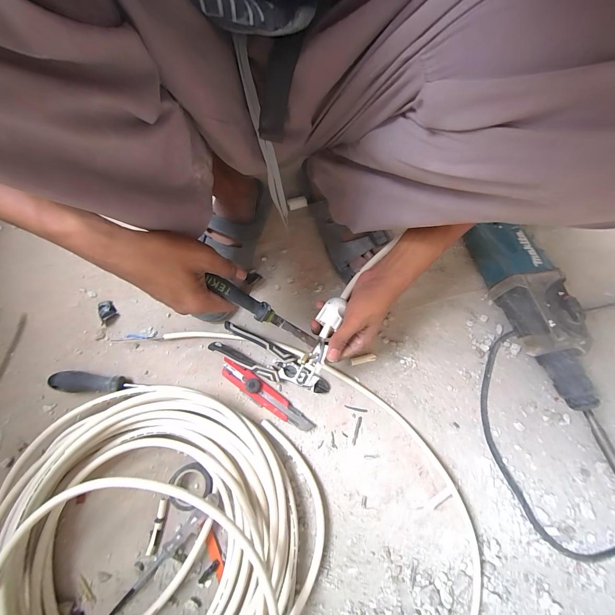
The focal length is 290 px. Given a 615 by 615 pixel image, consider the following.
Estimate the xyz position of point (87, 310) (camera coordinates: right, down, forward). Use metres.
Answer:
(-0.368, 0.006, 0.486)

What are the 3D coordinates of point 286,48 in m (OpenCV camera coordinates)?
(-0.017, -0.217, 0.243)

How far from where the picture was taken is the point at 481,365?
465mm

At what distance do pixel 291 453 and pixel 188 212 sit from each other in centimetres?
34.9

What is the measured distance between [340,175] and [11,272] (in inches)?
23.25

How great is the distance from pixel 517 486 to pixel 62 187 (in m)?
0.60

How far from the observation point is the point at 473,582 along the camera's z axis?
0.37 m

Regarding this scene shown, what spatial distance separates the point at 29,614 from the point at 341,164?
65.6 centimetres

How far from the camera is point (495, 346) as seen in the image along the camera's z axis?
474 millimetres

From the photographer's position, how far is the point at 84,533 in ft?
1.28

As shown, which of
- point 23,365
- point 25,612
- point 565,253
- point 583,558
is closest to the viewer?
point 25,612

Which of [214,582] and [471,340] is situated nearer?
[214,582]

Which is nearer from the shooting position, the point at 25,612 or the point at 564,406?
the point at 25,612

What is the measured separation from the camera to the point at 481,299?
19.78 inches

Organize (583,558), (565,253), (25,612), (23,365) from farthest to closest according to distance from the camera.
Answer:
(565,253) → (23,365) → (583,558) → (25,612)

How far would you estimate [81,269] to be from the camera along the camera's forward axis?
0.51m

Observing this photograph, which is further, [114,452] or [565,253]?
[565,253]

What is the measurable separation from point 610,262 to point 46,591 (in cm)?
99.2

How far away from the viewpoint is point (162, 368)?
1.511ft

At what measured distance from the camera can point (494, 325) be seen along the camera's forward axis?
48.5cm

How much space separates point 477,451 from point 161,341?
518mm

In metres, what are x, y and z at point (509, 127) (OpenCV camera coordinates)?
(0.097, -0.086, 0.139)

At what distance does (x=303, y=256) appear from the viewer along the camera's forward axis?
52.6 cm
